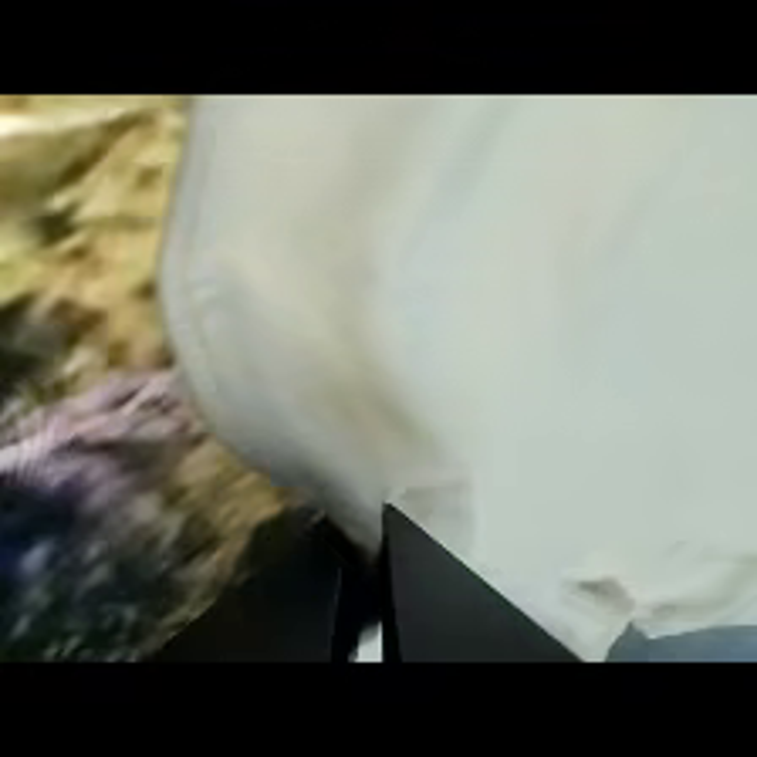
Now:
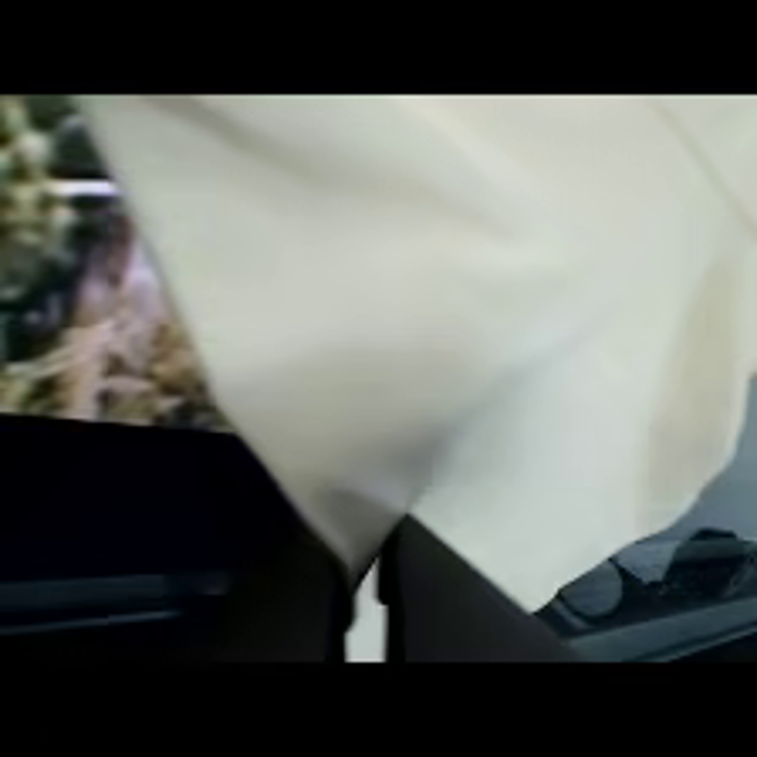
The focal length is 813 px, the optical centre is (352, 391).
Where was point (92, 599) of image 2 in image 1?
on the gripper
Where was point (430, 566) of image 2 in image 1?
on the gripper
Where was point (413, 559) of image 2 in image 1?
on the gripper
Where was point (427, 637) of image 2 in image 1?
on the gripper
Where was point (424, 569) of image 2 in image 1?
on the gripper
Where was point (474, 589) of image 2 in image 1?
on the gripper
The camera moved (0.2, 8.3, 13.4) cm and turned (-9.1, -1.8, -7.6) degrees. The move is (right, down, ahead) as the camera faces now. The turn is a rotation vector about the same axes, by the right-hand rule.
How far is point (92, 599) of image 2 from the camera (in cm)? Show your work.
Same point in image 1: it moves with the camera, so can't triangulate
Depth ≈ 14.7 cm
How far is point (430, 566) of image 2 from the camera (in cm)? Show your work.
Same point in image 1: it moves with the camera, so can't triangulate
Depth ≈ 13.1 cm
